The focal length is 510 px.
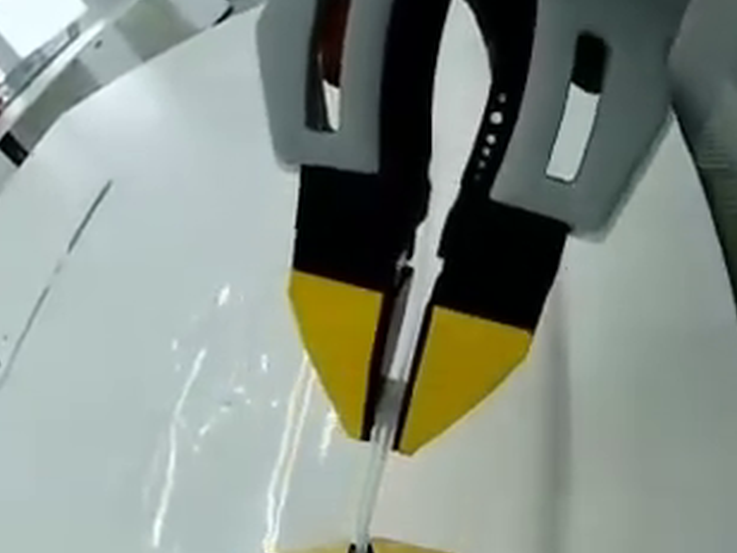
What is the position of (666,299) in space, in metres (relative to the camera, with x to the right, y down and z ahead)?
(0.134, 0.008, 0.199)

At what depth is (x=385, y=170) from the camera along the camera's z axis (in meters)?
0.102

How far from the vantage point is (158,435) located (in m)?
0.273

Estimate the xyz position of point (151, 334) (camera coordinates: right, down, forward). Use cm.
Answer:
(-15.4, 4.0, 33.4)

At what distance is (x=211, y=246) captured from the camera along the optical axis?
368mm

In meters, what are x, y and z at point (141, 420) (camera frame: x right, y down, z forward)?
(-0.142, 0.090, 0.286)

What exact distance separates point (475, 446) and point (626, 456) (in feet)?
0.207

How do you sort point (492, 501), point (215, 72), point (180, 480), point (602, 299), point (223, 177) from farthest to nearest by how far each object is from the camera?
point (215, 72)
point (223, 177)
point (180, 480)
point (602, 299)
point (492, 501)

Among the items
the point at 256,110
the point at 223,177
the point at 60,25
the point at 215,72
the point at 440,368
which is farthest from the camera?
the point at 60,25

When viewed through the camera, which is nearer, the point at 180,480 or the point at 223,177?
the point at 180,480

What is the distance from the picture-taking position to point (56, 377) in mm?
359

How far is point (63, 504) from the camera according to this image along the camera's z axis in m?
0.270

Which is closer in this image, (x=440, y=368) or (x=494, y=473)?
(x=440, y=368)

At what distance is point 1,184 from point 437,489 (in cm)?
270.4

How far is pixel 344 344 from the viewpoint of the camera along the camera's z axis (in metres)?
0.119

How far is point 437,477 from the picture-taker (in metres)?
0.196

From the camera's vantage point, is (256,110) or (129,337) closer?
(129,337)

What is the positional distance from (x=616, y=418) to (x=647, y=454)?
2.0cm

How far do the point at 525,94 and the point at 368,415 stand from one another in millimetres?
88

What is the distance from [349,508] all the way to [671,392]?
0.476ft

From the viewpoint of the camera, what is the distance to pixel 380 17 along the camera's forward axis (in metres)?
0.086

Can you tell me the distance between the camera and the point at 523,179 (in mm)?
93

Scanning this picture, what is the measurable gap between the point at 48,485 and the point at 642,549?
14.29 inches
